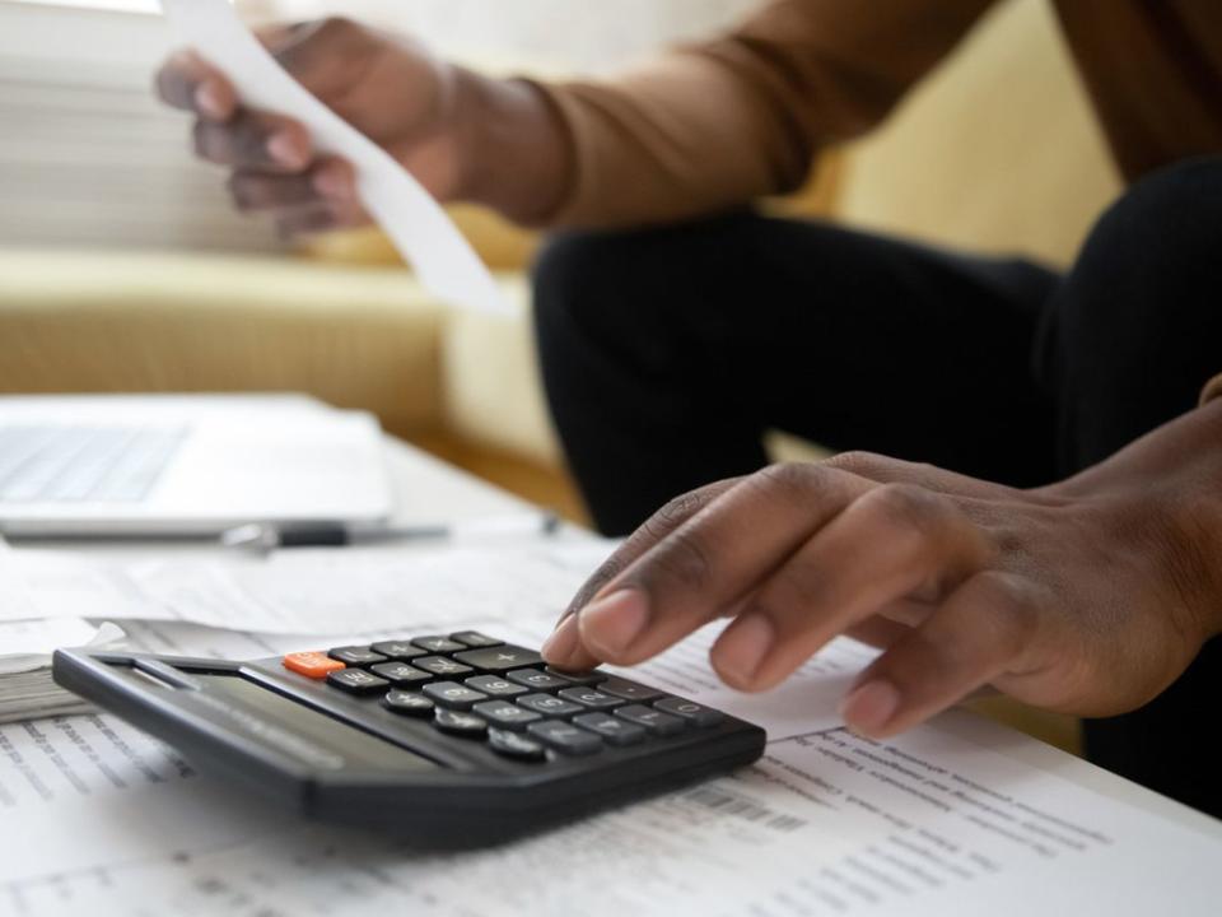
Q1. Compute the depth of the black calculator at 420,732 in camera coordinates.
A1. The depth of the black calculator at 420,732 is 16.4 in.

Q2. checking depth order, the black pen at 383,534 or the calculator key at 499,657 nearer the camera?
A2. Out of the black pen at 383,534 and the calculator key at 499,657, closest to the camera is the calculator key.

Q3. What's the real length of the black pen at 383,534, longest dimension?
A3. The longest visible dimension of the black pen at 383,534 is 4.5 in.

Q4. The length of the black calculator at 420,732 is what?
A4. Based on the photo, the length of the black calculator at 420,732 is estimated at 5.9 in.

